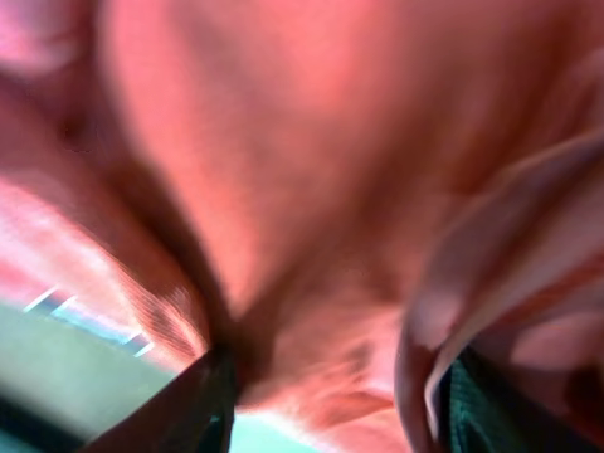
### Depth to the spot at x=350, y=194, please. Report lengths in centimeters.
~9.1 cm

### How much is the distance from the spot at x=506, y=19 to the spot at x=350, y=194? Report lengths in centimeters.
~4.5 cm

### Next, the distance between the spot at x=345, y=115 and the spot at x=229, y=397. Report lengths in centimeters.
~6.6 cm

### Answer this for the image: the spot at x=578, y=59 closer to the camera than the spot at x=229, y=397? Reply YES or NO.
YES

